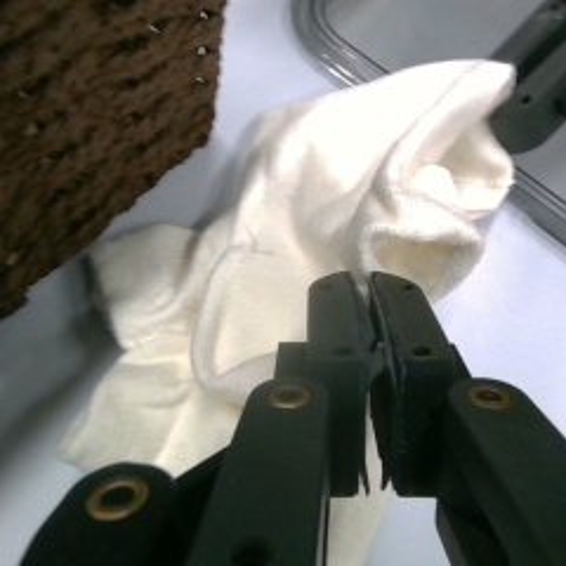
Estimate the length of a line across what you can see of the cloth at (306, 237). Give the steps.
Real size ≈ 13.2 cm
Edges: (104, 377), (492, 110)
Apparent size = √((492 − 104)² + (377 − 110)²) = 471 px
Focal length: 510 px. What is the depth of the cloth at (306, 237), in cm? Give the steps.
Distance = focal length × real size ÷ apparent size = 510 × 13.2 ÷ 471 = 14.3 cm
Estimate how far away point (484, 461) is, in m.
0.06
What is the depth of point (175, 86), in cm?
13.6
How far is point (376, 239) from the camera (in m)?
0.11
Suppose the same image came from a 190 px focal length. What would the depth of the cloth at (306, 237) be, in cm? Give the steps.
Distance = focal length × real size ÷ apparent size = 190 × 13.2 ÷ 471 = 5.3 cm
